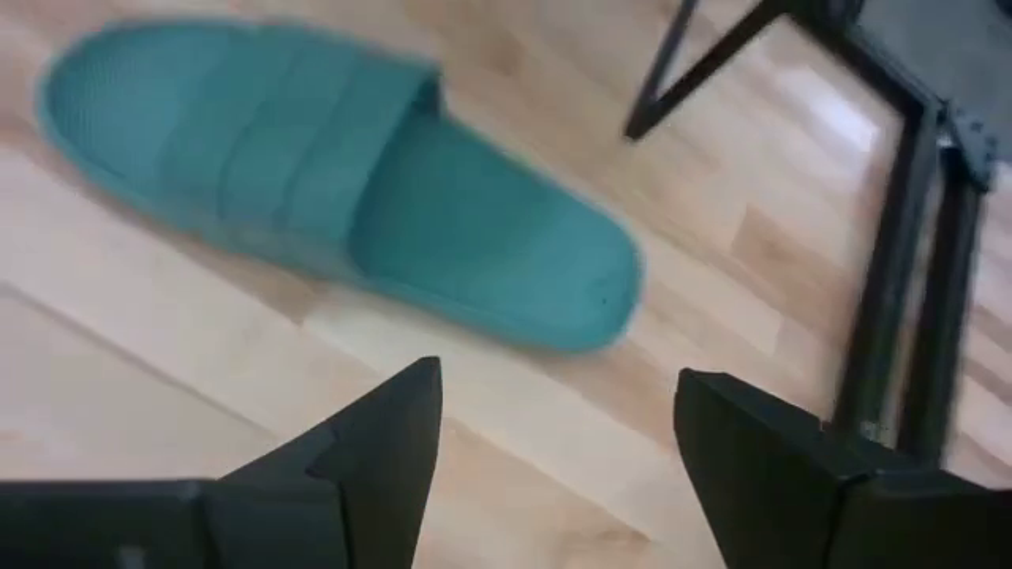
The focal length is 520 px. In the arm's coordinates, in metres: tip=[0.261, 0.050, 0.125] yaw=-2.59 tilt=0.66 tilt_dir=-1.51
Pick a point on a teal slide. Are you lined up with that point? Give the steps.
Teal slide: at (269, 133)
Spot straight below the gripper: (424, 386)
Gap right in the image ~ -0.071 m
Gap up in the image ~ 0.087 m
Image right, in the arm's axes = (cos(yaw), sin(yaw)) = (cos(-2.59), sin(-2.59)) = (-0.852, -0.524)
Image up, in the arm's axes = (-sin(yaw), cos(yaw)) = (0.524, -0.852)
Move = gap right * image right + gap up * image up = -0.071 * (-0.852, -0.524) + 0.087 * (0.524, -0.852) = (0.106, -0.037) m
Target = tip + move = (0.261, 0.050) + (0.106, -0.037) = (0.367, 0.013) m
Distance to move = sqrt(0.106**2 + (-0.037)**2) = 0.112 m
Lined up (within 0.02 m)? 0.112 >= 0.02, so no
